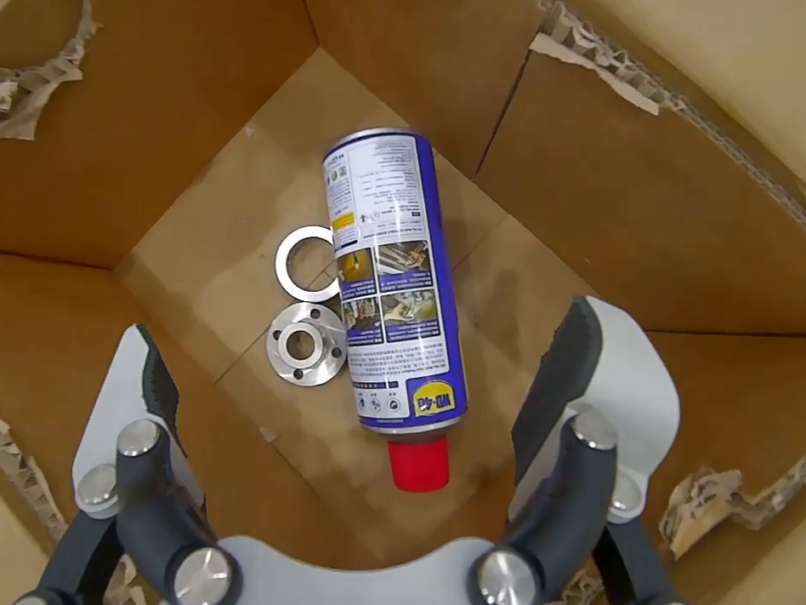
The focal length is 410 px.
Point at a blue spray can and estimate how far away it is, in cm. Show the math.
Pixel: (392, 285)
Endpoints: (373, 129), (424, 492)
Apparent size = √((424 - 373)² + (492 - 129)²) = 367 px
Physical size ≈ 18.9 cm
Distance from the camera = focal length × physical size / apparent size = 410 × 18.9 / 367 = 21.1 cm
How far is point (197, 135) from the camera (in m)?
0.27
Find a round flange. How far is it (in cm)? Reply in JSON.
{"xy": [306, 345], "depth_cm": 28.1}
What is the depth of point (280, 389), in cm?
28.0
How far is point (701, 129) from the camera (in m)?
0.11
